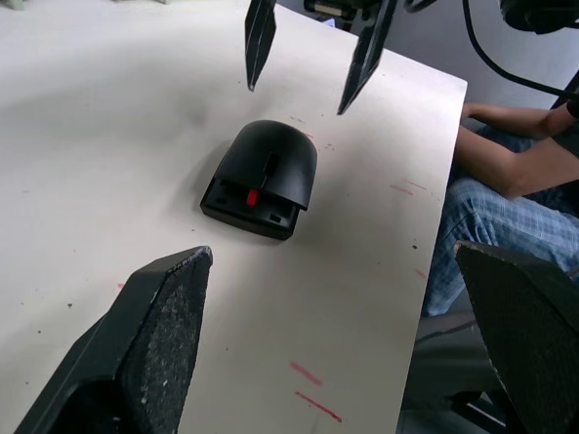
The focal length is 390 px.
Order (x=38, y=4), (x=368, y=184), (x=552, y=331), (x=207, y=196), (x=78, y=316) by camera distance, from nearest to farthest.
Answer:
(x=552, y=331), (x=78, y=316), (x=207, y=196), (x=368, y=184), (x=38, y=4)

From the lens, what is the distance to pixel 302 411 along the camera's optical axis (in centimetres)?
16.1

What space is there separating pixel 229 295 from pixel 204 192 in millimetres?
82

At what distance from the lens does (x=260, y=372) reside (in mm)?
169

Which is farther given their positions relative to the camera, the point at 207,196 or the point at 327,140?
the point at 327,140

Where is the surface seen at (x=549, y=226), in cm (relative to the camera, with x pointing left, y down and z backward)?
(-54.7, 2.1, -78.6)

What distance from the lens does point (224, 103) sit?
34.4 cm

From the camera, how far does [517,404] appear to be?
7.5 cm

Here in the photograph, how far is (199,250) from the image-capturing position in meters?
0.098

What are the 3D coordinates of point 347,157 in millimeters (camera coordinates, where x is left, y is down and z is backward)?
(-51, -52, -338)

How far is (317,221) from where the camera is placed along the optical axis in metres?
0.261

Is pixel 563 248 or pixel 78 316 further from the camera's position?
pixel 563 248

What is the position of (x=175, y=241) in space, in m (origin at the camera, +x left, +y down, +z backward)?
(0.063, 0.013, -0.212)

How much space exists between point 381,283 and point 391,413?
0.257 ft

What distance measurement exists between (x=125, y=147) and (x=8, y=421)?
17.7 centimetres

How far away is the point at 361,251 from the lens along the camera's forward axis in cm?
25.0

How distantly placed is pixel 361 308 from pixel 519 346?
0.141 m

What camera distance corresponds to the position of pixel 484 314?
3.51 inches

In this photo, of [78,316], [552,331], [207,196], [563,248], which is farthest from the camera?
[563,248]

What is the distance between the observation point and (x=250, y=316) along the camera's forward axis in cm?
19.0

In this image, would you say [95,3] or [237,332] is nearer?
[237,332]

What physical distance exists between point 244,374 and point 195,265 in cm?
9.4

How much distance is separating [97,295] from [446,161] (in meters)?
0.342
